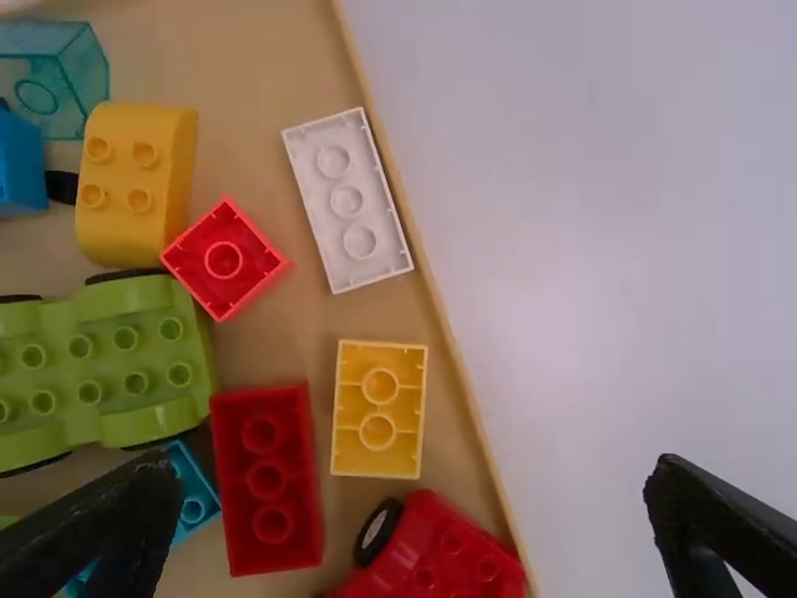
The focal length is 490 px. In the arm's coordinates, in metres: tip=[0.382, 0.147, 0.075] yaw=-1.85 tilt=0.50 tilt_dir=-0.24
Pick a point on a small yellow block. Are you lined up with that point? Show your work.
Small yellow block: at (380, 409)
Spot straight below the gripper: (415, 409)
Gap right in the image: about -0.012 m
Gap up in the image: about 0.000 m
Image right, in the arm's axes = (cos(yaw), sin(yaw)) = (cos(-1.85), sin(-1.85)) = (-0.276, -0.961)
Image up, in the arm's axes = (-sin(yaw), cos(yaw)) = (0.961, -0.276)
Move = gap right * image right + gap up * image up = -0.012 * (-0.276, -0.961) + 0.000 * (0.961, -0.276) = (0.003, 0.012) m
Target = tip + move = (0.382, 0.147) + (0.003, 0.012) = (0.385, 0.159) m
Length of the move = sqrt(0.003^2 + 0.012^2) = 0.012 m
Lined up (within 0.02 m)? 0.012 < 0.02, so yes
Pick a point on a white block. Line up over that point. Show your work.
White block: at (346, 201)
Spot straight below the gripper: (415, 409)
Gap right in the image: about -0.025 m
Gap up in the image: about 0.077 m
Image right, in the arm's axes = (cos(yaw), sin(yaw)) = (cos(-1.85), sin(-1.85)) = (-0.276, -0.961)
Image up, in the arm's axes = (-sin(yaw), cos(yaw)) = (0.961, -0.276)
Move = gap right * image right + gap up * image up = -0.025 * (-0.276, -0.961) + 0.077 * (0.961, -0.276) = (0.081, 0.003) m
Target = tip + move = (0.382, 0.147) + (0.081, 0.003) = (0.463, 0.150) m
Length of the move = sqrt(0.081^2 + 0.003^2) = 0.081 m
Already lined up (within 0.02 m)? 0.081 >= 0.02, so no
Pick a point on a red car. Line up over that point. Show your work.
Red car: at (438, 556)
Spot straight below the gripper: (415, 409)
Gap right in the image: about 0.009 m
Gap up in the image: about -0.052 m
Image right, in the arm's axes = (cos(yaw), sin(yaw)) = (cos(-1.85), sin(-1.85)) = (-0.276, -0.961)
Image up, in the arm's axes = (-sin(yaw), cos(yaw)) = (0.961, -0.276)
Move = gap right * image right + gap up * image up = 0.009 * (-0.276, -0.961) + (-0.052) * (0.961, -0.276) = (-0.052, 0.006) m
Target = tip + move = (0.382, 0.147) + (-0.052, 0.006) = (0.330, 0.153) m
Length of the move = sqrt((-0.052)^2 + 0.006^2) = 0.052 m
Already lined up (within 0.02 m)? 0.052 >= 0.02, so no
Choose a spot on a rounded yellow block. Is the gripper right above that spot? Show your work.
Rounded yellow block: at (135, 183)
Spot straight below the gripper: (415, 409)
Gap right in the image: about -0.099 m
Gap up in the image: about 0.080 m
Image right, in the arm's axes = (cos(yaw), sin(yaw)) = (cos(-1.85), sin(-1.85)) = (-0.276, -0.961)
Image up, in the arm's axes = (-sin(yaw), cos(yaw)) = (0.961, -0.276)
Move = gap right * image right + gap up * image up = -0.099 * (-0.276, -0.961) + 0.080 * (0.961, -0.276) = (0.104, 0.073) m
Target = tip + move = (0.382, 0.147) + (0.104, 0.073) = (0.486, 0.220) m
Length of the move = sqrt(0.104^2 + 0.073^2) = 0.127 m
Lined up (within 0.02 m)? 0.127 >= 0.02, so no
